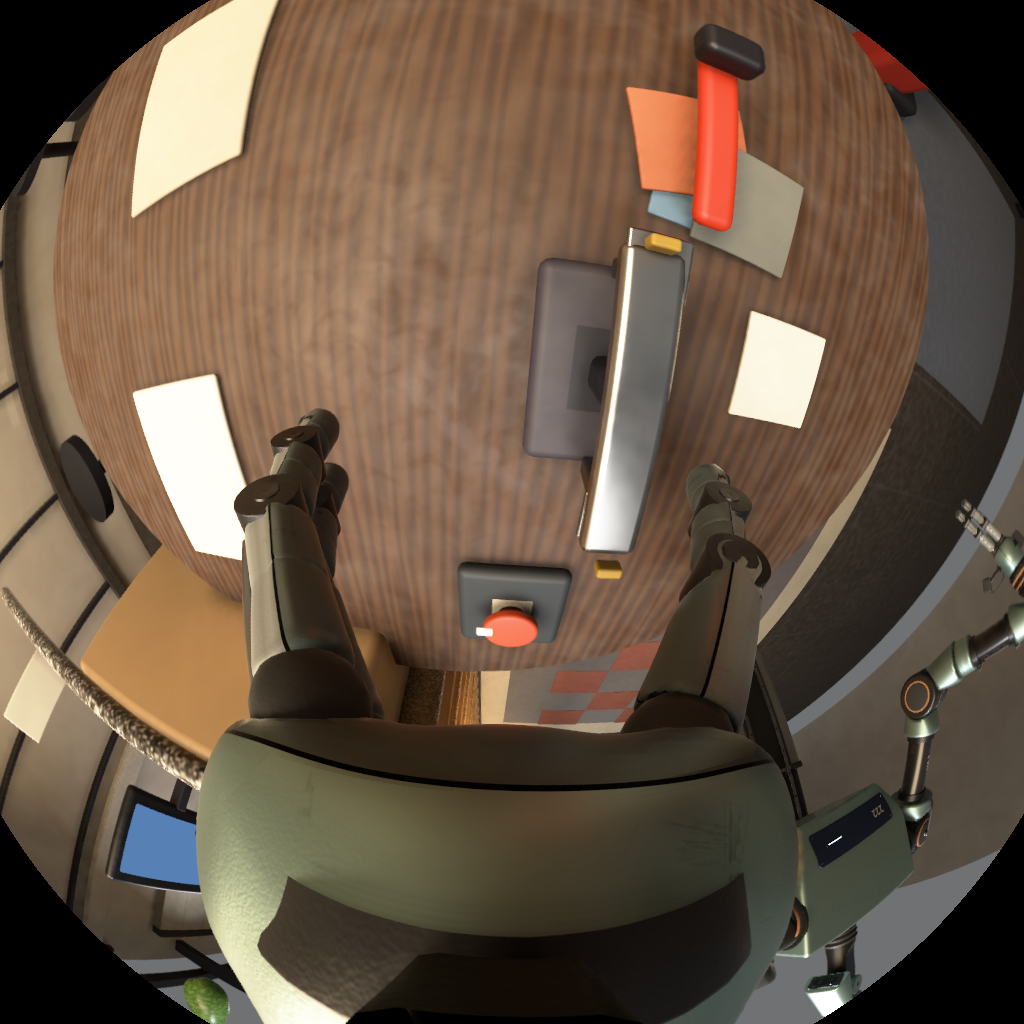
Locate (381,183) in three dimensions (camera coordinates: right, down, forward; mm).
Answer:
(-95, -240, 171)

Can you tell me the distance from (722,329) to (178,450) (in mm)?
581

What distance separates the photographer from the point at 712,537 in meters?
0.084

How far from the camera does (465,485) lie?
0.328 metres

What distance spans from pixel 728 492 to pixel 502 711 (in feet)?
8.908

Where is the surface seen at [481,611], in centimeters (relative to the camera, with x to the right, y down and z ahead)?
(-3.6, 11.6, 40.7)

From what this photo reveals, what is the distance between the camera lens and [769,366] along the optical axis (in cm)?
23.7

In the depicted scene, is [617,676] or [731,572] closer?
[731,572]

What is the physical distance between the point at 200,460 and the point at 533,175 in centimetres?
43.7

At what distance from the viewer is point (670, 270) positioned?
0.136 metres

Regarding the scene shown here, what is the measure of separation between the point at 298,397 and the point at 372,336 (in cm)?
9.5

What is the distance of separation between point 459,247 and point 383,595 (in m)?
0.391

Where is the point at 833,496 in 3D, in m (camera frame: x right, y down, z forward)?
(0.396, -0.019, 0.316)

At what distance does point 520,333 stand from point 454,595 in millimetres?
303

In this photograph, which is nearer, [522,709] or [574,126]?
[574,126]

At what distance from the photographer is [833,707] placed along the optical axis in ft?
10.667

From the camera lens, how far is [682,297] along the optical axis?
0.144 m

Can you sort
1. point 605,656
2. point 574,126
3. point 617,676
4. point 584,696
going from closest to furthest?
point 574,126, point 605,656, point 617,676, point 584,696

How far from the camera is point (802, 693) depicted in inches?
103.55

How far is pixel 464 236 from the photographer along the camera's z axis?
0.201m

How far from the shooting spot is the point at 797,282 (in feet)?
0.626

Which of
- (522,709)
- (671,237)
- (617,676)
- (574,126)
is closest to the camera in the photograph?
(671,237)
